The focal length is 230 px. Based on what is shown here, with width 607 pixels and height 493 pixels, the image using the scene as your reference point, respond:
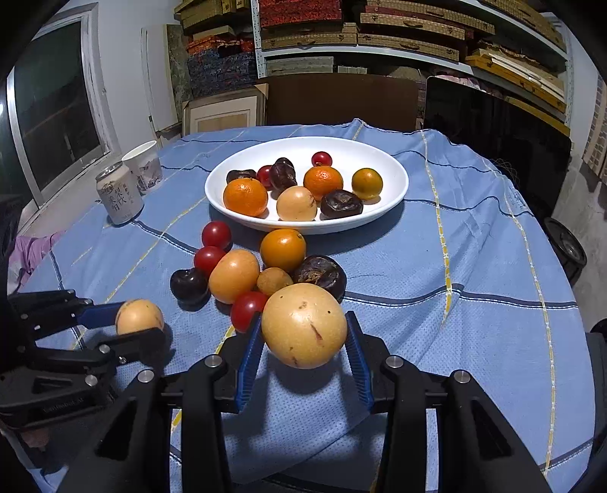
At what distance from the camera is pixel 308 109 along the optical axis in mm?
1100

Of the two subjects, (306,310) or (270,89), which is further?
(270,89)

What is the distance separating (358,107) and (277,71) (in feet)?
1.726

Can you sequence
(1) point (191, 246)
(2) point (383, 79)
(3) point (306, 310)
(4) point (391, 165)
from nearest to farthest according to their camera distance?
(3) point (306, 310)
(1) point (191, 246)
(4) point (391, 165)
(2) point (383, 79)

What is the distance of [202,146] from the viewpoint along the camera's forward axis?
51.0 cm

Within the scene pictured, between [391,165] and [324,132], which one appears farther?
[324,132]

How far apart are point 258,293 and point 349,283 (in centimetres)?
7.6

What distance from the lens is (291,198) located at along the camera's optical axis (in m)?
0.211

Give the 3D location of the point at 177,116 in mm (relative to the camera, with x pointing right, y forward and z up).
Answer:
(-897, 1244, 1004)

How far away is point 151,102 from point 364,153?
4.995ft

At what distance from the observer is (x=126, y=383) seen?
0.128m

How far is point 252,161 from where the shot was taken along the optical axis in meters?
0.341

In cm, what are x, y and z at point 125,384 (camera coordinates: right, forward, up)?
(-14.6, 12.7, -10.3)

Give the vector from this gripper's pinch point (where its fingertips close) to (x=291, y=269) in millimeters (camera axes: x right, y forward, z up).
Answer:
(-11, 56, 28)

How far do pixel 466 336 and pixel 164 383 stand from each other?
7.70 inches

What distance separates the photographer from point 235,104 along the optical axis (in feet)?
3.700

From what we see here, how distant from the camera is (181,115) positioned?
124.4 cm

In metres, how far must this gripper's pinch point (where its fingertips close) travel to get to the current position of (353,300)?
0.064

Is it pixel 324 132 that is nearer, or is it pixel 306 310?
pixel 306 310

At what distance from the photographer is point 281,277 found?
0.170 meters

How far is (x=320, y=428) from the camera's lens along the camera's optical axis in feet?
0.370

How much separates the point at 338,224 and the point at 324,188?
66 mm

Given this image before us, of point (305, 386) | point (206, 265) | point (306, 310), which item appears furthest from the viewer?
point (206, 265)

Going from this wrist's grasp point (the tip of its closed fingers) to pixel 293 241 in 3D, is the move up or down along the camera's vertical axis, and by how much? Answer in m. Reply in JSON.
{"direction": "up", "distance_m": 0.050}

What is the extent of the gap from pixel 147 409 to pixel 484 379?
0.652ft

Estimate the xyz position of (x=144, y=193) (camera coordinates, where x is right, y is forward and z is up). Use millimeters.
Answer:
(-296, 345, 120)

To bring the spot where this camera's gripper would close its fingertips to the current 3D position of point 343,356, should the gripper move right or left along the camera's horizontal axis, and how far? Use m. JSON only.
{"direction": "right", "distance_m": 0.025}
